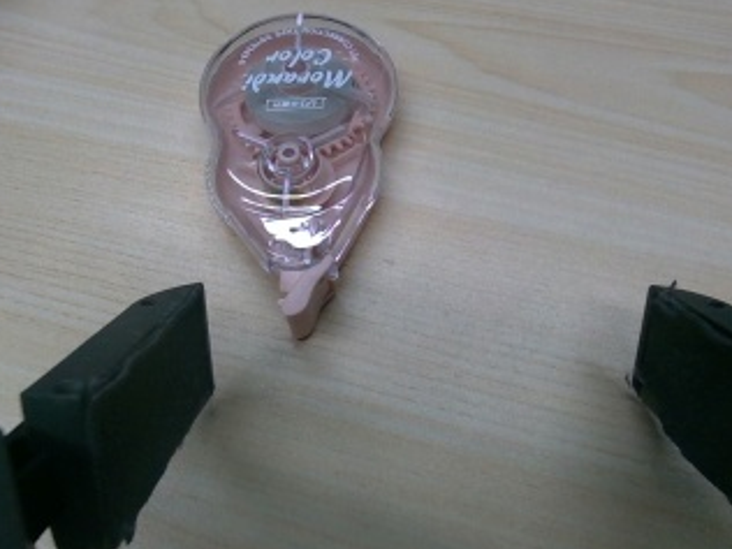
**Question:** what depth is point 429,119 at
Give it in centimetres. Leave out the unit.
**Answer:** 14.1

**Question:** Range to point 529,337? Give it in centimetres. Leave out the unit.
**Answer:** 10.8

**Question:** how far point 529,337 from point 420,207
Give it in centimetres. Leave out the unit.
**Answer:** 4.1

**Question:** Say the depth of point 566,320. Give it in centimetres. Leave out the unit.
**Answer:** 11.0

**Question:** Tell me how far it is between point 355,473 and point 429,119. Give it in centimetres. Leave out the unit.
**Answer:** 9.5

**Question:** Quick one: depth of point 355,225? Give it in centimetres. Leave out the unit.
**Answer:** 11.2

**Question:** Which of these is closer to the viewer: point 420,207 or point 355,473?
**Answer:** point 355,473

